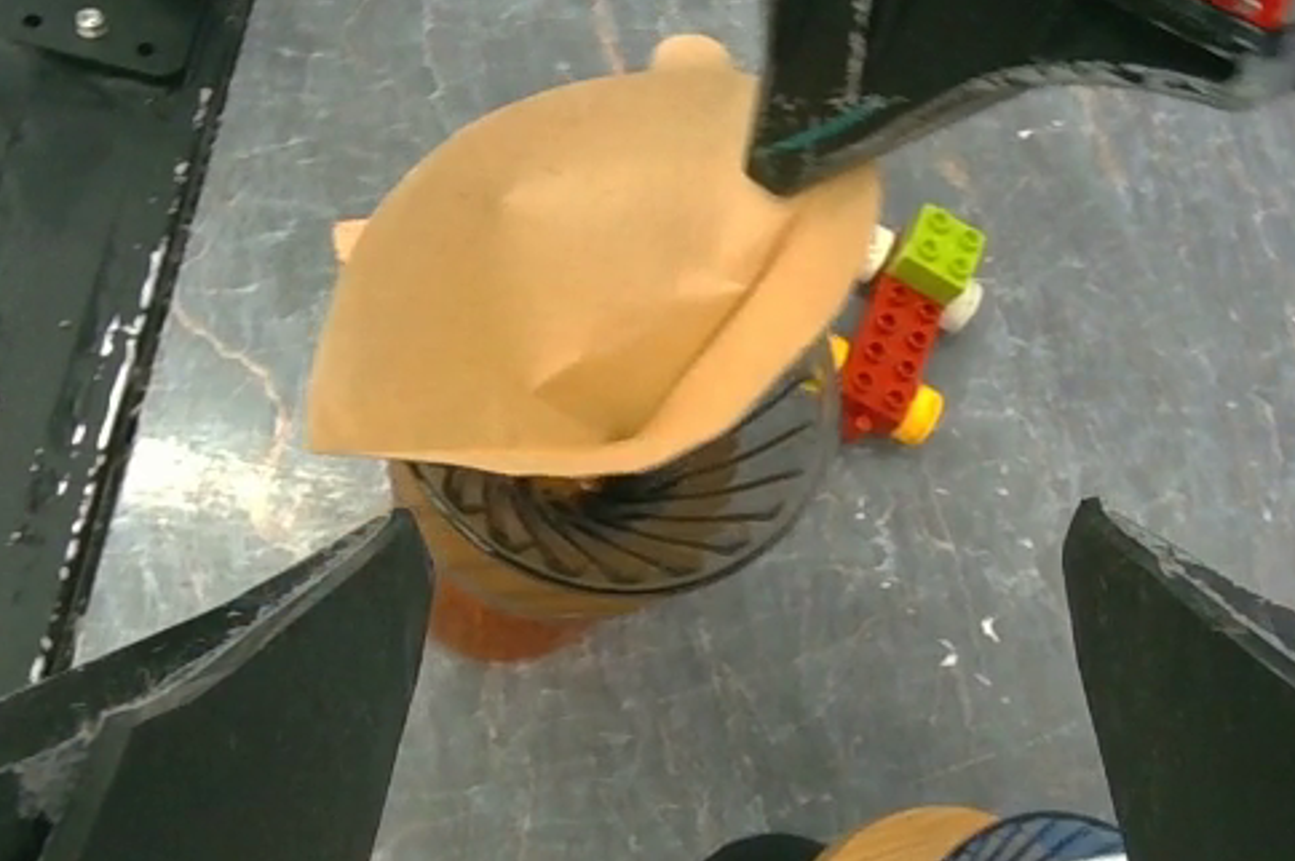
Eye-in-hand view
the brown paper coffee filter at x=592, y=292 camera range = 26.2 cm
